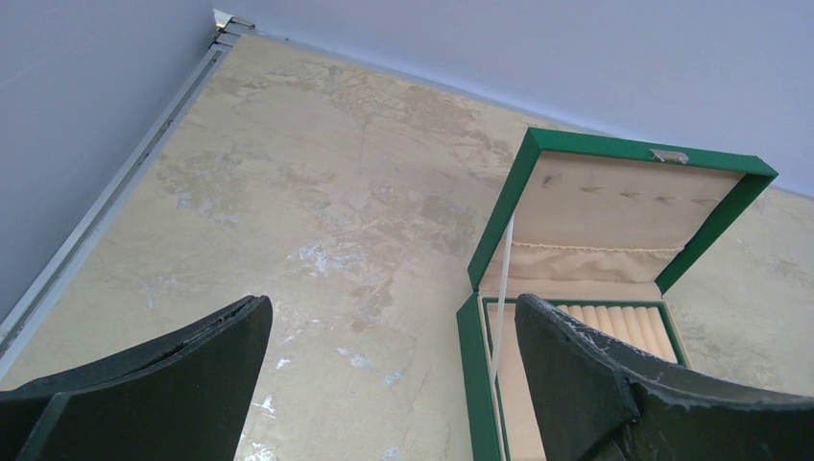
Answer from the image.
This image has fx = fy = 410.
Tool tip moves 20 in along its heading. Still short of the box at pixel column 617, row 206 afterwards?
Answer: No
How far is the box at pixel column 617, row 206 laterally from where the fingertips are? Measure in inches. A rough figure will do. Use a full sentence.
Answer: The sideways correction needed to align the end effector with the box at pixel column 617, row 206 is 8 in to the right.
